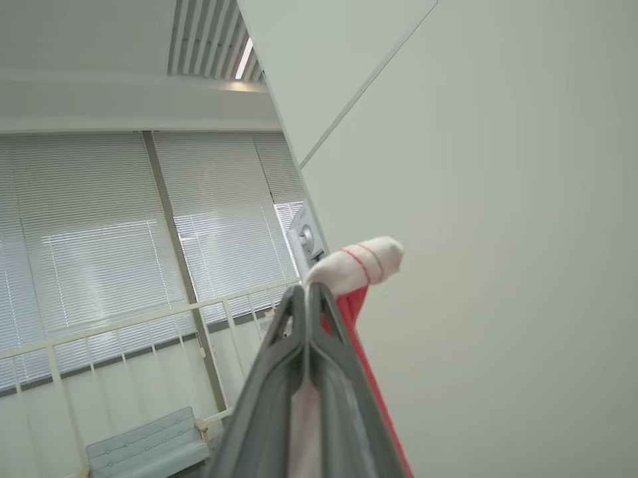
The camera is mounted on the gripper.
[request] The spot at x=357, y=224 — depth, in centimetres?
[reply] ~95.0 cm.
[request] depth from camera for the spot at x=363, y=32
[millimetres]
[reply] ~782 mm.
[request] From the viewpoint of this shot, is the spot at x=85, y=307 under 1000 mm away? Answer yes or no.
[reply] No.
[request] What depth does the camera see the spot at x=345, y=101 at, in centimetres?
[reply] ~86.2 cm.
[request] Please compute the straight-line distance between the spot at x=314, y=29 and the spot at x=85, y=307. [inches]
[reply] ~96.8 in.
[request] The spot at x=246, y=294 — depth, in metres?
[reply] ~2.815 m.
